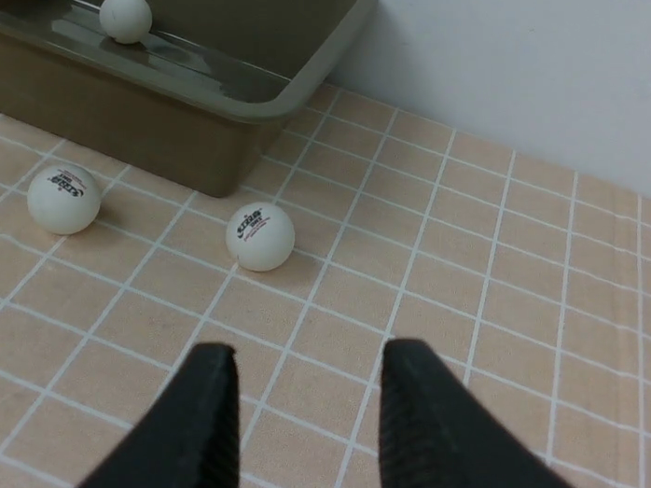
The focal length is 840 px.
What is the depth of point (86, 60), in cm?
47.7
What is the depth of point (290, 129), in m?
0.622
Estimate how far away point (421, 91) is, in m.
0.671
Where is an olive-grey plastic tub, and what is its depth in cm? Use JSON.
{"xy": [181, 101], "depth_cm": 46.9}
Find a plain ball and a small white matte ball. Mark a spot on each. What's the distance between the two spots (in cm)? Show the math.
Plain ball: at (62, 194), depth ≈ 46.5 cm
Small white matte ball: at (260, 231), depth ≈ 47.2 cm
Offset in the image plane ≈ 11.1 cm
Depth offset = 47.2 - 46.5 = 0.7 cm
Distance = √(offset in the image plane² + depth offset²) = √(11.1² + 0.7²) = 11.1 cm
